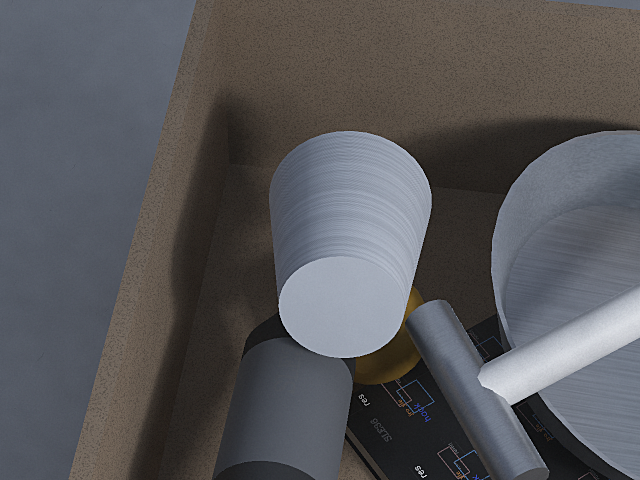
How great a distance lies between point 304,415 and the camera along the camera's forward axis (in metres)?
0.81

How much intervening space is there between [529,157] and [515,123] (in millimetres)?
33

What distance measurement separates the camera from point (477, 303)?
39.85 inches

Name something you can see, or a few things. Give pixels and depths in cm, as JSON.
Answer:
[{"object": "bottle", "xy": [285, 410], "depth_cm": 80.6}]

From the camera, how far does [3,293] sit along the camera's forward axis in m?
1.02

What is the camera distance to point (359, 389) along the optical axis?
0.97m

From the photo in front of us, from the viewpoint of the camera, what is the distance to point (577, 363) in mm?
820

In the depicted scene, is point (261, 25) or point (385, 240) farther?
point (261, 25)

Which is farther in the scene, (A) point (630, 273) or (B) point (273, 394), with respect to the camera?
(A) point (630, 273)

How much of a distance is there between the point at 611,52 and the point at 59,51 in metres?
0.41

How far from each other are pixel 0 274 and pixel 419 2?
0.32 m

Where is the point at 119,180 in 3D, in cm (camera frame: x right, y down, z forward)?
(-13.4, -4.0, 107.5)

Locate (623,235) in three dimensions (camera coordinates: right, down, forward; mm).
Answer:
(182, -3, 967)

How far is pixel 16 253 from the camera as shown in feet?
3.40

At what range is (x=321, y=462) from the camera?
31.26 inches

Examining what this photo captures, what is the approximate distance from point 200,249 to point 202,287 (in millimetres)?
32

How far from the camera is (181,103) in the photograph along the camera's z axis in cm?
88.8

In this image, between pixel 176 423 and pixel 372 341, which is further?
pixel 176 423
